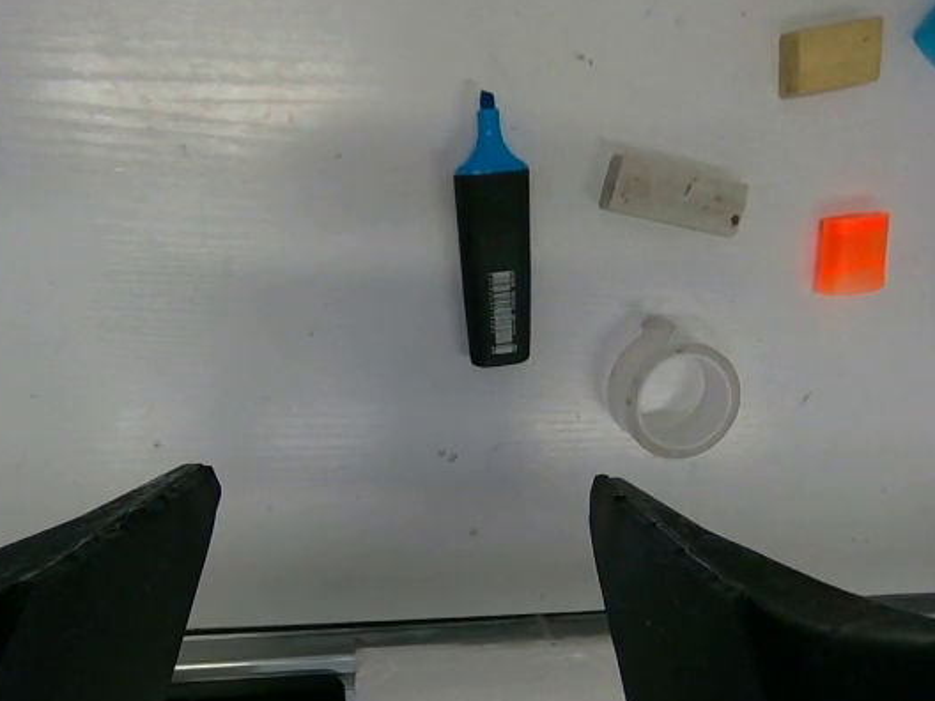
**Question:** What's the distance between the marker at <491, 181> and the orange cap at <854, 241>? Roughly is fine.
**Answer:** Around 15 cm.

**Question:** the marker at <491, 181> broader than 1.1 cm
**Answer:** Yep

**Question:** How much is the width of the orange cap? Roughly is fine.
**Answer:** 3 cm, roughly.

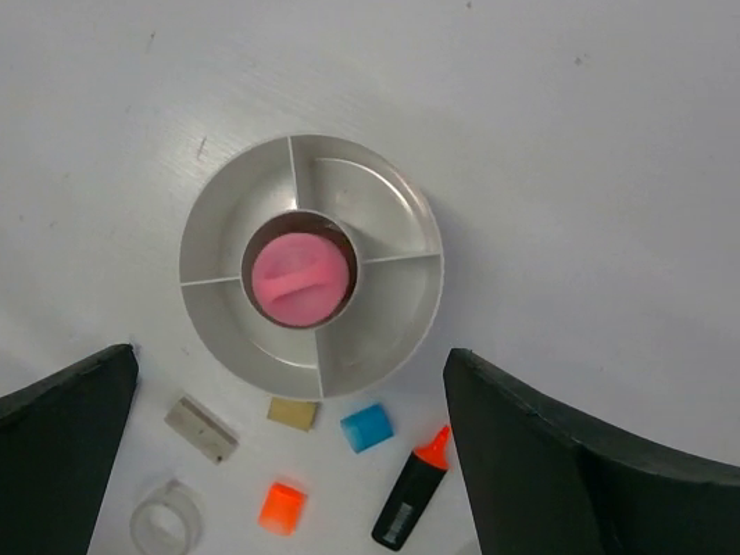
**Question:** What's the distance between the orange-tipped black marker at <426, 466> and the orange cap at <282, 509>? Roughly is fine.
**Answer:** Around 11 cm.

